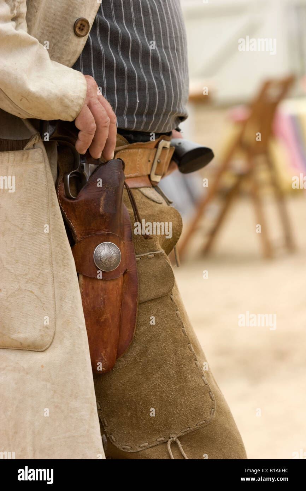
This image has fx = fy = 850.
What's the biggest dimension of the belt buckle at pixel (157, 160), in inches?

2.3 in

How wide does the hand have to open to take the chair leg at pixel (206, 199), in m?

0.032 m

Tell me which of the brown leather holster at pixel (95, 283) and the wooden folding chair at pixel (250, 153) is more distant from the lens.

the wooden folding chair

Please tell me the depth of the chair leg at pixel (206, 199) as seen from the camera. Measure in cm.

362.6 cm

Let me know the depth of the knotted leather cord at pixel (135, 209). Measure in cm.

110.2 cm

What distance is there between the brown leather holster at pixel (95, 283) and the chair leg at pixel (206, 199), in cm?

261.5 cm

